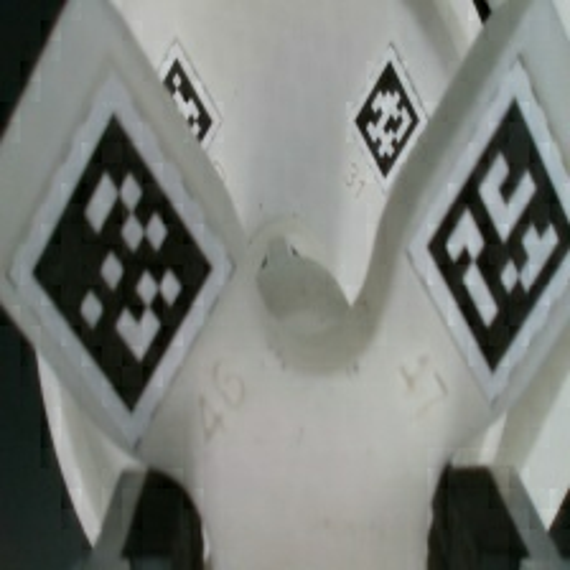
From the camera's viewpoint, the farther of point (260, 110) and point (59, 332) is point (260, 110).
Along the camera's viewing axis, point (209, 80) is 13.8 cm out.
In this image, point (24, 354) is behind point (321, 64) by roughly 4.4 cm.
